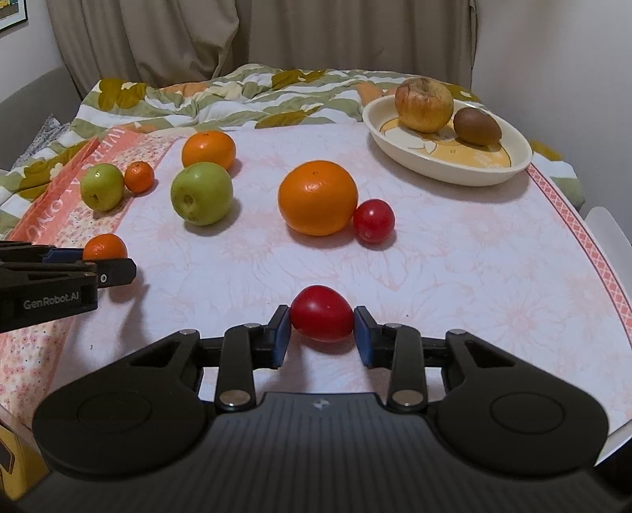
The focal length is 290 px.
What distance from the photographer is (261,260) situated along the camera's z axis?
0.21 metres

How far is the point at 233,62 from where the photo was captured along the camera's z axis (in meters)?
1.22

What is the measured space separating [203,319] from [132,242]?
0.400 feet

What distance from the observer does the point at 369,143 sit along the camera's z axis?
32.7cm

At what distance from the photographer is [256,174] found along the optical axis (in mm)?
293

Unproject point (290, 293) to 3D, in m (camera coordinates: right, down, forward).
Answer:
(-0.019, 0.034, 0.194)

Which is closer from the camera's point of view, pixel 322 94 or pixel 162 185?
pixel 162 185

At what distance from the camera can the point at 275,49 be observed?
1.22 metres

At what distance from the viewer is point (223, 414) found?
0.165ft

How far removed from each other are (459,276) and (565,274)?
10.9 centimetres

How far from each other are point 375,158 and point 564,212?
21.8 cm

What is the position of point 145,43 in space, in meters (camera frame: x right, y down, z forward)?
(-0.843, -0.967, 0.996)

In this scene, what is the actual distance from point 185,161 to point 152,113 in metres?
0.83

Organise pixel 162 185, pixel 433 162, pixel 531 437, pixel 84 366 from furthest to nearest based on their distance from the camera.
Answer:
pixel 162 185 > pixel 433 162 > pixel 84 366 > pixel 531 437

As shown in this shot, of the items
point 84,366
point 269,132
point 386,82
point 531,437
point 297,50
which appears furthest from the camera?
point 297,50

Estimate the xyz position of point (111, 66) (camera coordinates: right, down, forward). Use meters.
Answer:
(-1.108, -0.940, 1.066)

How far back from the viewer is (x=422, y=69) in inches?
50.53

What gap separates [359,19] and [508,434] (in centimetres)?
151.2

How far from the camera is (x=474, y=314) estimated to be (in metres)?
0.17

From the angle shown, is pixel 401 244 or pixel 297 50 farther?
pixel 297 50

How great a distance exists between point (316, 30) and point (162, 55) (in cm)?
75.8

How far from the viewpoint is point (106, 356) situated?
0.16 meters

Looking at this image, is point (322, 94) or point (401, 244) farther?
point (322, 94)
